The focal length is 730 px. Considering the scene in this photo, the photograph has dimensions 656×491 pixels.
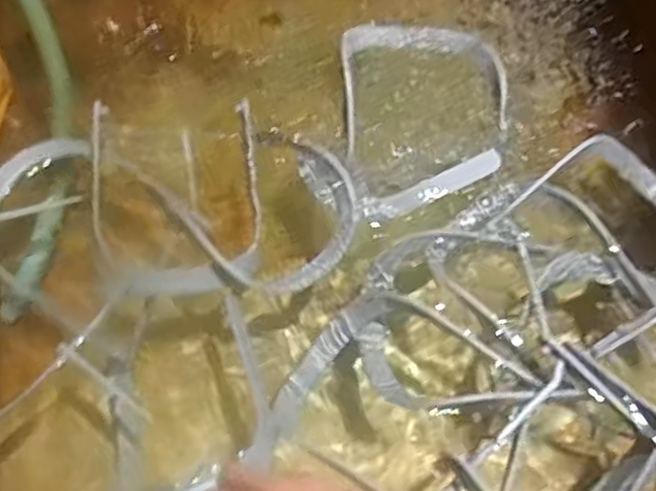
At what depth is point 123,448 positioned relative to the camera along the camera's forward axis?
0.648m

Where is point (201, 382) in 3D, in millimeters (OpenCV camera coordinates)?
(-128, 139, 736)

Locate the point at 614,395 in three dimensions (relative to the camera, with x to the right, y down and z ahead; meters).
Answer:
(0.236, 0.124, 0.612)

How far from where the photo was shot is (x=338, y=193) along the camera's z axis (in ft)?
2.306

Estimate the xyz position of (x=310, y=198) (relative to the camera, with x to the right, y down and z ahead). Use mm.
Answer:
(-17, -46, 712)

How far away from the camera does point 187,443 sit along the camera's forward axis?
0.695 m

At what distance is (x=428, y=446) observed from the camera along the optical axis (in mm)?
708

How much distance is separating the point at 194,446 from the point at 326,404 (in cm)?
13.3

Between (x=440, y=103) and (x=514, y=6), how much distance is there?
170mm

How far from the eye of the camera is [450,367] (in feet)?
2.474

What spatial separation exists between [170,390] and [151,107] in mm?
307

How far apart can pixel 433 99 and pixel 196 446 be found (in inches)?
16.44

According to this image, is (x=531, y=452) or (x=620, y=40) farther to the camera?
(x=620, y=40)

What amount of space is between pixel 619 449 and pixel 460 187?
0.286m

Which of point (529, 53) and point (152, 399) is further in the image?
point (529, 53)

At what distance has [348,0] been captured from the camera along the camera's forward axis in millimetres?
813

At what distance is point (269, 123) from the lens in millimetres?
724

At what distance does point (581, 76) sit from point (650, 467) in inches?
15.71

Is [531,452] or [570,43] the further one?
[570,43]

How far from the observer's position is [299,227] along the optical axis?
716 millimetres

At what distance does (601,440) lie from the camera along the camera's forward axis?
0.699 m
